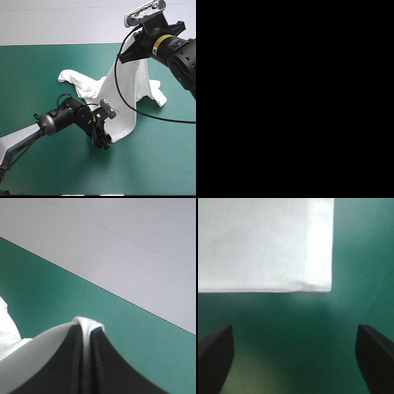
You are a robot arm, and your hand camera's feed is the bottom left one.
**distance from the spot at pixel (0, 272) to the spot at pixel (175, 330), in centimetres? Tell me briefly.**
Somewhere around 58 centimeters.

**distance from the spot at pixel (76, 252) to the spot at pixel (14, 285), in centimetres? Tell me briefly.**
Somewhere around 143 centimeters.

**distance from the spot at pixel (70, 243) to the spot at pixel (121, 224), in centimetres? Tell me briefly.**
Somewhere around 82 centimeters.

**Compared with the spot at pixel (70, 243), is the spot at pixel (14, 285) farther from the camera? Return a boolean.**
false

